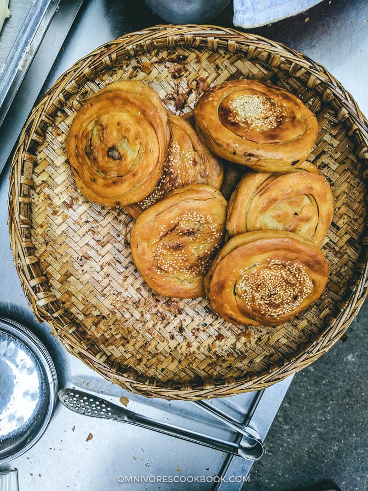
The distance between the lens and the point at (349, 227) is 52.0 cm.
The distance between the lens and the metal tongs is 57.7 cm.
The distance between the lens and the golden brown bread at (118, 144) is 45.2 cm.
The distance between the lens and the round flaky pastry at (256, 125) is 44.5 cm.
The distance between the lens and the point at (53, 194) is 52.3 cm.
